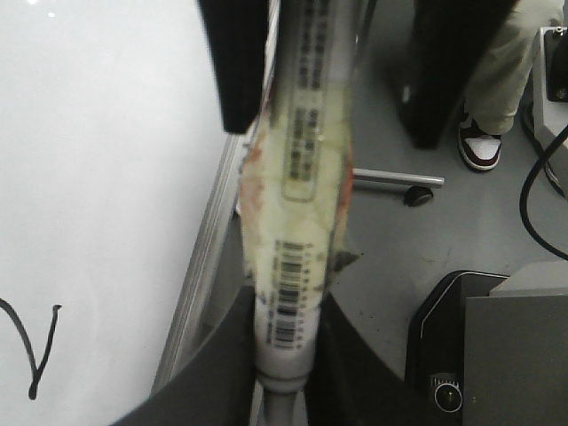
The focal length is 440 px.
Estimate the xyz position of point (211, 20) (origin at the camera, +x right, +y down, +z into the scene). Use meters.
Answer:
(-0.011, -0.027, 0.068)

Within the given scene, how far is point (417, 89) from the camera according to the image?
77 mm

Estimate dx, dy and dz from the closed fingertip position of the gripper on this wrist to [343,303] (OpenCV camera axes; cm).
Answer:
(14.4, 23.5, 96.5)

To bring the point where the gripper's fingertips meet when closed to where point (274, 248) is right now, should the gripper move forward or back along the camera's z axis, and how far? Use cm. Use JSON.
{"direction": "back", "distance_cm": 3.1}

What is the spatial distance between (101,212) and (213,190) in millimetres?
78

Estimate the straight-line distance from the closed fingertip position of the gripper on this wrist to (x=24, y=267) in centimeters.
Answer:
16.1

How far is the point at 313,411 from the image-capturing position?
0.096m

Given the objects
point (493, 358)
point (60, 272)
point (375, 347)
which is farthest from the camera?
point (375, 347)

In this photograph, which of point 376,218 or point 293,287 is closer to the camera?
point 293,287

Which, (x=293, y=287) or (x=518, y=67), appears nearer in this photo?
(x=293, y=287)

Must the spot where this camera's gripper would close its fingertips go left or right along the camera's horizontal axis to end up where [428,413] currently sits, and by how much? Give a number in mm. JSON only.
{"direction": "right", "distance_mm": 21}

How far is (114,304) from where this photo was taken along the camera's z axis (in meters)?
0.245

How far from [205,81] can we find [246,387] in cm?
26.1

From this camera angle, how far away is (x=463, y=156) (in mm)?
1171

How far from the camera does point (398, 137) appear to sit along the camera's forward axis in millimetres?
1233

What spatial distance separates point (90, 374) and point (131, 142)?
129 millimetres

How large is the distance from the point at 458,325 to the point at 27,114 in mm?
863

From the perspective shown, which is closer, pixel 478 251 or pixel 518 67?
pixel 518 67

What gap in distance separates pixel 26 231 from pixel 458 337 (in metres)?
0.844

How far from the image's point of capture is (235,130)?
3.31 inches

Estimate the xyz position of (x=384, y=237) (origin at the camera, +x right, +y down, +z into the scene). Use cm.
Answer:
(25.9, 10.9, 113.2)

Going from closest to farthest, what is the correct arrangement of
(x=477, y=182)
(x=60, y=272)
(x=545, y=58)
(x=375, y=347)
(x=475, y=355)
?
(x=60, y=272), (x=545, y=58), (x=475, y=355), (x=375, y=347), (x=477, y=182)

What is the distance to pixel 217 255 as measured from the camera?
0.292 metres

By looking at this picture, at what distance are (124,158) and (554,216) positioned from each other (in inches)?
44.40

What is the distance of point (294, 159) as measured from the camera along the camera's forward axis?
79 mm

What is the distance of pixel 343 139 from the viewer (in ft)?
0.260

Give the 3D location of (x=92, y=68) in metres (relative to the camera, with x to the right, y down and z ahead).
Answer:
(-0.108, -0.071, 0.248)
